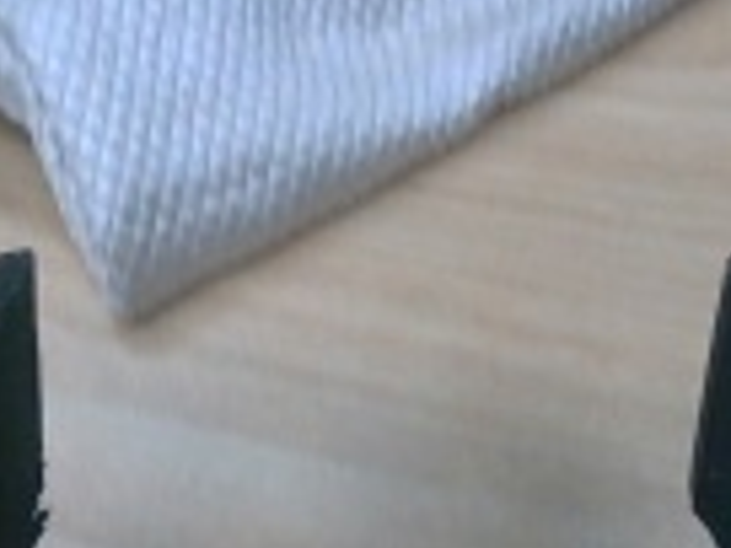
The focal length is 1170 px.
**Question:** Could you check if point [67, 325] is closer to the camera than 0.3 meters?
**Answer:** Yes

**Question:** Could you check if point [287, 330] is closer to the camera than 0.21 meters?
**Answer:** Yes

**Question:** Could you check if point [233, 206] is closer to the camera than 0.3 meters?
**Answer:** Yes

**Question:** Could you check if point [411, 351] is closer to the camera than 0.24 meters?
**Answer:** Yes

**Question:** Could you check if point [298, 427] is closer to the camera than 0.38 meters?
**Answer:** Yes

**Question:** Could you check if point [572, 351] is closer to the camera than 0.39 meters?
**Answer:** Yes

